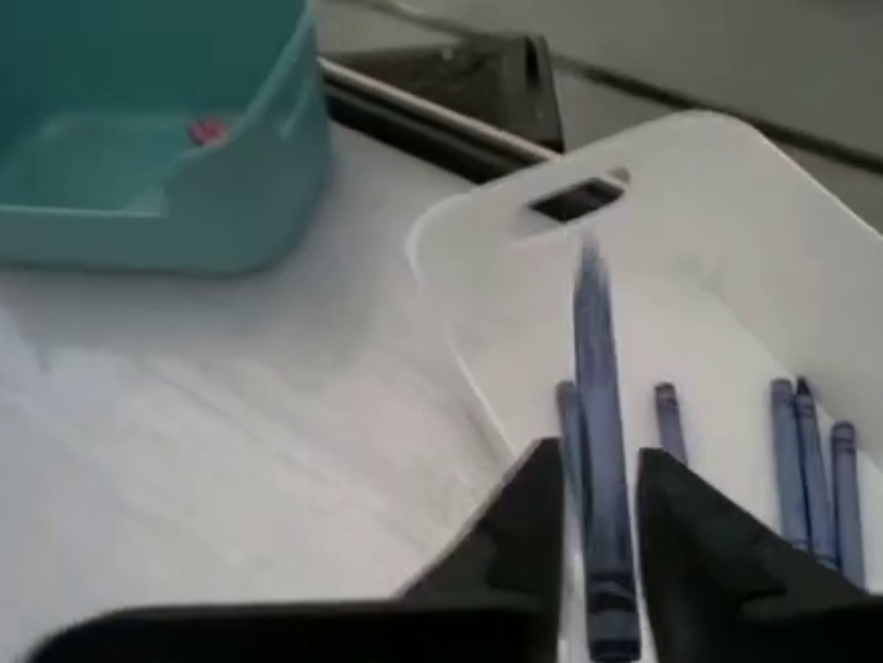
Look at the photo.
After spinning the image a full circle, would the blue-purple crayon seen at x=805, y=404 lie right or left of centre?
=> Right
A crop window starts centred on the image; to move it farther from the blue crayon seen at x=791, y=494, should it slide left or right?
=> Left
